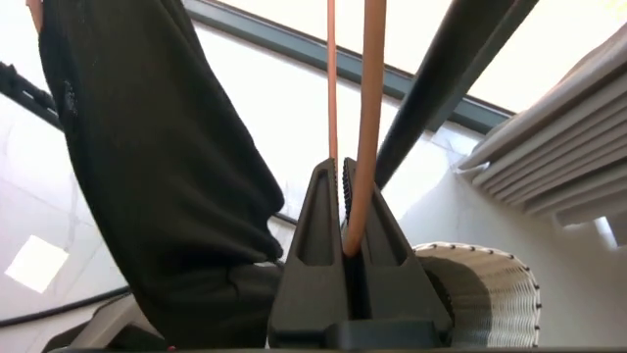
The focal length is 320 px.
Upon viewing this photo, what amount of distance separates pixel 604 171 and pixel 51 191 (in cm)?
168.7

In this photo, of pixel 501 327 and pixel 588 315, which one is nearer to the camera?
pixel 501 327

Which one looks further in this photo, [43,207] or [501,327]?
[43,207]

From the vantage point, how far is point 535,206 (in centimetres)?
109.1

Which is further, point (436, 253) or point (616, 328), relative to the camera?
point (616, 328)

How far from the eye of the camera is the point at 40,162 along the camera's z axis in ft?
3.579

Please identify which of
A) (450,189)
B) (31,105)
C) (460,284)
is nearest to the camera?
(31,105)

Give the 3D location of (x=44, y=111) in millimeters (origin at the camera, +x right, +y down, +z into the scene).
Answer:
(-520, -124, 612)

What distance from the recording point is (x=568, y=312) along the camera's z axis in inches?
40.08

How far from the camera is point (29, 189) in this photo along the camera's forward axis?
1054mm

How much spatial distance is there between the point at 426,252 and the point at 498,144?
53.4 cm

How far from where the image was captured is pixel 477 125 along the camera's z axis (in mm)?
1226

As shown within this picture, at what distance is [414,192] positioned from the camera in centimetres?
116.9

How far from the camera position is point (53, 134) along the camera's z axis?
1.115 metres

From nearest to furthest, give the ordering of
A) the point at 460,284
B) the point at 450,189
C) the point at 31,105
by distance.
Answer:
the point at 31,105, the point at 460,284, the point at 450,189

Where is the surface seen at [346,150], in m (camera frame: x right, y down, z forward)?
(0.132, -0.091, 1.179)

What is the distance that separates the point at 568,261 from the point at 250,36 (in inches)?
56.80

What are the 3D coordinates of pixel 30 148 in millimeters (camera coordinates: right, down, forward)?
(-985, -92, 1101)

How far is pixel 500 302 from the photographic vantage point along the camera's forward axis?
28.05 inches

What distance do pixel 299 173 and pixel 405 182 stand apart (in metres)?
0.397

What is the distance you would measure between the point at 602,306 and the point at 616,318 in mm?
47

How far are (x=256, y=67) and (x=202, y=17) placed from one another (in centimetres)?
31.1

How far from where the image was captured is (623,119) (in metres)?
0.673
